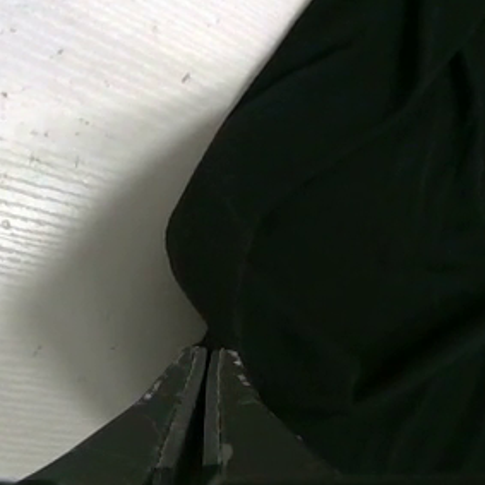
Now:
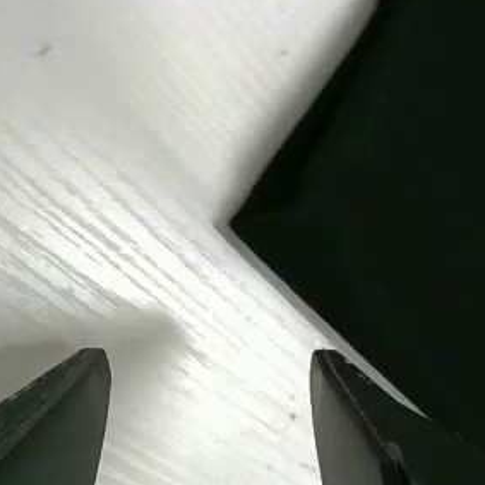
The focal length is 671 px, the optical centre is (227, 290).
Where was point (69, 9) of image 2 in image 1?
out of view
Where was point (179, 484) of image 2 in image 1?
out of view
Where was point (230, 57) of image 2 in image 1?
out of view
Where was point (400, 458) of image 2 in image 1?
on the gripper
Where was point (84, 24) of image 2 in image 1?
out of view
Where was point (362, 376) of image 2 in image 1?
on the gripper
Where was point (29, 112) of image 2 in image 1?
out of view
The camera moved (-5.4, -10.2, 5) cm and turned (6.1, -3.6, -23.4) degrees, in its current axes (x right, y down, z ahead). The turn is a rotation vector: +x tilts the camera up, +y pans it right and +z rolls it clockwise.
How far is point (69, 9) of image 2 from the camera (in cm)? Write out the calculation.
In image 1: out of view, so can't triangulate
Depth by eye: about 14.8 cm
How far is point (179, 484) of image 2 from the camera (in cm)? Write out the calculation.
In image 1: out of view, so can't triangulate
Depth by eye: about 17.5 cm
